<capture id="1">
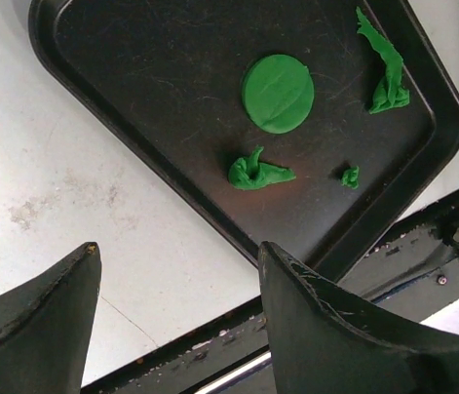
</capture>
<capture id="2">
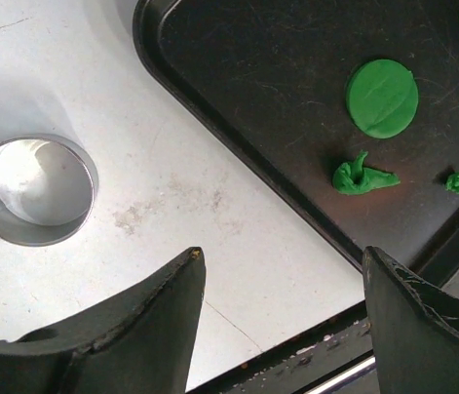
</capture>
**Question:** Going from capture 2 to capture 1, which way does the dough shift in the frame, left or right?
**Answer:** Left.

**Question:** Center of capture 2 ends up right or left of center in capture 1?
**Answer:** Left.

